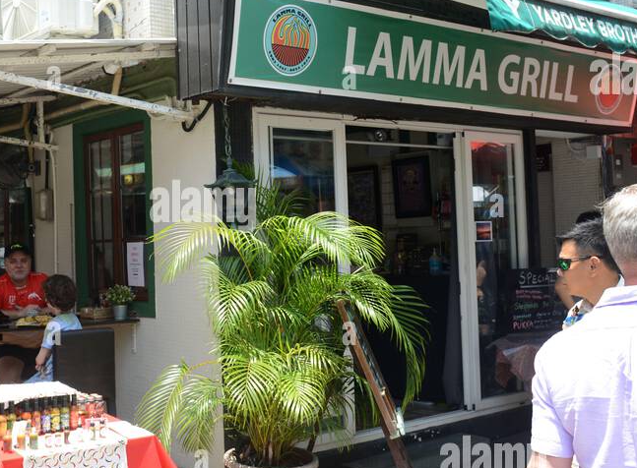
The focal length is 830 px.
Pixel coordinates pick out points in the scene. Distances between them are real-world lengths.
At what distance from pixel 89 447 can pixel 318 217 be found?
2.29 metres

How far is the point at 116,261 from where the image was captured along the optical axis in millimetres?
7078

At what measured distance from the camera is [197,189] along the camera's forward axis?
603cm

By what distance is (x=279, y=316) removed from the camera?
17.8 ft

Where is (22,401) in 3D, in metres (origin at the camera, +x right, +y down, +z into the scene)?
(-1.61, 0.91, 4.32)

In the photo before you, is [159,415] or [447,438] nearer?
[159,415]

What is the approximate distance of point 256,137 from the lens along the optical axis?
20.1 ft

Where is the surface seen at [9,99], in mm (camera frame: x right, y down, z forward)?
(-2504, -1095, 6486)

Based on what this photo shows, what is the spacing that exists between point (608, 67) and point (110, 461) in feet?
23.3

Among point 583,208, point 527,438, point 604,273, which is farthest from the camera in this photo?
point 583,208

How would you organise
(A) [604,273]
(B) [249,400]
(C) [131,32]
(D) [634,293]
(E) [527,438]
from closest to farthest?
(D) [634,293], (A) [604,273], (B) [249,400], (C) [131,32], (E) [527,438]

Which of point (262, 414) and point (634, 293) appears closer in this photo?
point (634, 293)

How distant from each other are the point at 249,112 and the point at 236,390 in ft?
6.82

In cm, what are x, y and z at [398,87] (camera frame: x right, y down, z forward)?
(61, -114, 667)

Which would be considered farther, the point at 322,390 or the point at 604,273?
the point at 322,390

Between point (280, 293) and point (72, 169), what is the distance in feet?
10.0

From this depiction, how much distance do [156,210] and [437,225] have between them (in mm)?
4369

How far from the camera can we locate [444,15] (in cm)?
708

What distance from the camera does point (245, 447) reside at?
18.6 feet

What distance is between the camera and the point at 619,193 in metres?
2.44

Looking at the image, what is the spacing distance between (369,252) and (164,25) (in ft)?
7.66

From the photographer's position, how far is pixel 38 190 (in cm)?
809

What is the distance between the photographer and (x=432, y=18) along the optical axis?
6909 millimetres
